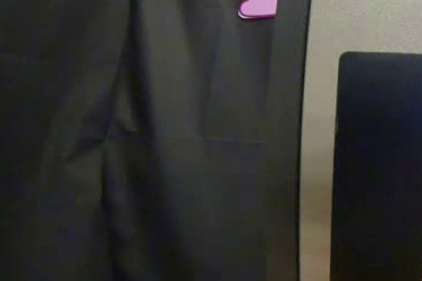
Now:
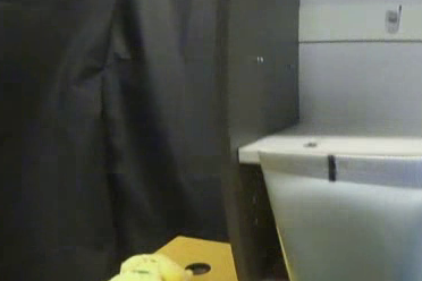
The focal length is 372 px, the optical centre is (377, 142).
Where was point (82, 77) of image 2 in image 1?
[84, 144]
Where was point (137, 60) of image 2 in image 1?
[142, 129]
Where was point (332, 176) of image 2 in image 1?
moved
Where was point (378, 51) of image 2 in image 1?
hidden
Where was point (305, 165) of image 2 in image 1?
moved
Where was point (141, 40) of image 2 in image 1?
[145, 108]
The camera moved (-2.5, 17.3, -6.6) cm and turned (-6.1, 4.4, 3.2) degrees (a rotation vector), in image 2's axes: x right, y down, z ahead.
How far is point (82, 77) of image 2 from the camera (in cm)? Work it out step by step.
Match in image 1: (84, 144)
Lens distortion: too large to triangulate
Depth by eye ≈ 75.6 cm
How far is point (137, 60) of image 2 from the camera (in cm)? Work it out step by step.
Match in image 1: (142, 129)
Lens distortion: too large to triangulate
Depth by eye ≈ 86.6 cm
